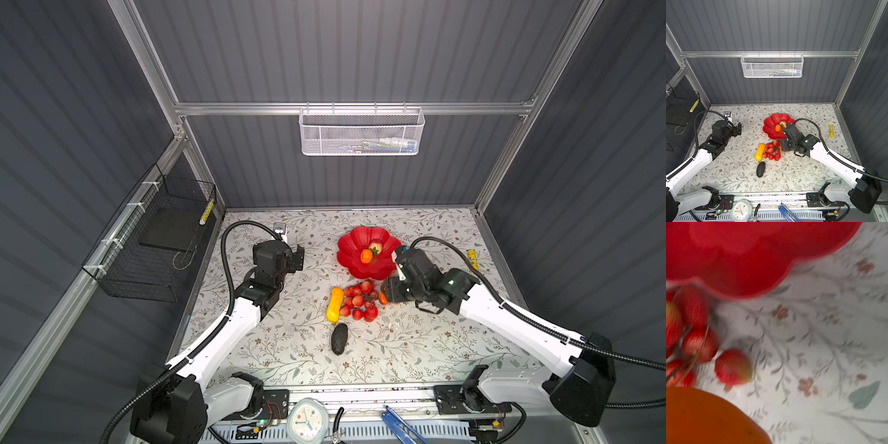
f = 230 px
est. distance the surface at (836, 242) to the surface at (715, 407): 7.1 inches
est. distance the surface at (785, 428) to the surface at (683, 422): 7.5 inches
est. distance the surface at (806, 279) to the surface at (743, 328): 3.2 inches
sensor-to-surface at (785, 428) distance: 9.9 inches
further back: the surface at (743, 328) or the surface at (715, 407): the surface at (743, 328)
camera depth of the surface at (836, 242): 8.7 inches
